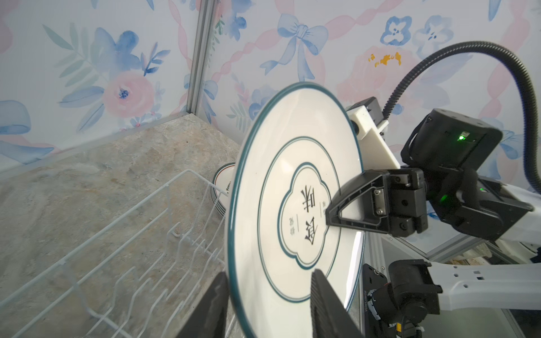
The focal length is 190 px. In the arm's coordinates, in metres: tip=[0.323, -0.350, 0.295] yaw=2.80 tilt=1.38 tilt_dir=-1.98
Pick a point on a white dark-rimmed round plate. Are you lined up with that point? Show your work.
White dark-rimmed round plate: at (299, 156)
Going straight down, the gripper lands at: (254, 296)
Offset right in the image ≈ 0.023 m
Offset up in the image ≈ 0.088 m
Image right, in the arm's axes = (cos(yaw), sin(yaw)) = (cos(2.80), sin(2.80)) = (-0.942, 0.335)
Image up, in the arm's axes = (-sin(yaw), cos(yaw)) = (-0.335, -0.942)
Move = offset right · image right + offset up · image up = 0.023 · (-0.942, 0.335) + 0.088 · (-0.335, -0.942) = (-0.051, -0.075) m
New position = tip + move = (0.323, -0.350) + (-0.051, -0.075) = (0.272, -0.425) m
Distance to move = √((-0.051)² + (-0.075)²) = 0.091 m
Lined up (within 0.02 m)? 0.091 ≥ 0.02, so no
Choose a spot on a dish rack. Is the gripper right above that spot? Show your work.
Dish rack: at (126, 286)
Going straight down, the gripper lands at: (254, 296)
Offset right in the image ≈ -0.126 m
Offset up in the image ≈ 0.088 m
Image right, in the arm's axes = (cos(yaw), sin(yaw)) = (cos(2.80), sin(2.80)) = (-0.942, 0.335)
Image up, in the arm's axes = (-sin(yaw), cos(yaw)) = (-0.335, -0.942)
Move = offset right · image right + offset up · image up = -0.126 · (-0.942, 0.335) + 0.088 · (-0.335, -0.942) = (0.089, -0.125) m
New position = tip + move = (0.323, -0.350) + (0.089, -0.125) = (0.412, -0.475) m
Distance to move = √(0.089² + (-0.125)²) = 0.153 m
Lined up (within 0.02 m)? 0.153 ≥ 0.02, so no
